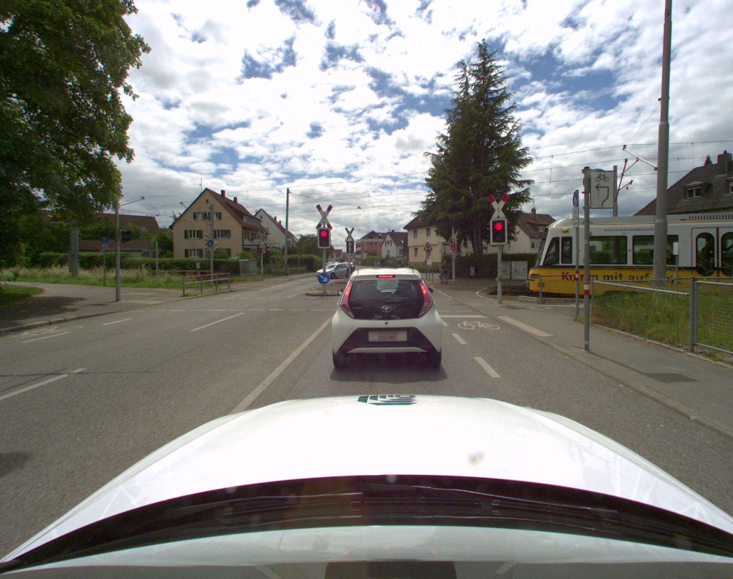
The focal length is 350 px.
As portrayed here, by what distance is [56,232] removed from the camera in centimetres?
5229

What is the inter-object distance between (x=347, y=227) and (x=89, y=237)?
59482 millimetres

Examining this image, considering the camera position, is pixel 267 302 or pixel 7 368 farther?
pixel 267 302

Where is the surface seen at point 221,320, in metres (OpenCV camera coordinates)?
(-3.98, 0.81, 10.02)

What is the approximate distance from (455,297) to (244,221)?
50003 millimetres

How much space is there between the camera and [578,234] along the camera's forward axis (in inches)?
577

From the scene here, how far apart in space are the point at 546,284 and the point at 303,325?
11.6 metres

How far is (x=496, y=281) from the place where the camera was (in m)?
25.1

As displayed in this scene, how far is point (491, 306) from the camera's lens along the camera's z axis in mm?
12159

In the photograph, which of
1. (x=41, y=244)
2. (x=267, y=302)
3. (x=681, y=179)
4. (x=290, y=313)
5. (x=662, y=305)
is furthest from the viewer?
(x=681, y=179)

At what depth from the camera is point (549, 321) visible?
8.76 metres

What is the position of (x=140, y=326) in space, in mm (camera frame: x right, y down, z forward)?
(-5886, 910, 9610)

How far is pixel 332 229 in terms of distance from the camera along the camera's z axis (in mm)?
17482

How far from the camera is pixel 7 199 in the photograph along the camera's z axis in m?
9.80

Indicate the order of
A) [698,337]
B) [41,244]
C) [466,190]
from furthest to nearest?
[466,190]
[41,244]
[698,337]

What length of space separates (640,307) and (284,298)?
1301 cm

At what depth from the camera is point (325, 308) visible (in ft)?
40.2

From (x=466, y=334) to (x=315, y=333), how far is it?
10.6ft

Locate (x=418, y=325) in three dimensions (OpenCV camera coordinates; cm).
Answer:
(75, 49, 506)

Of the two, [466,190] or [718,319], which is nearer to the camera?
[718,319]

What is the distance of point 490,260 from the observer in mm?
26847

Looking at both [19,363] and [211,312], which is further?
[211,312]

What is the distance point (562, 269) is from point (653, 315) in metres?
9.38
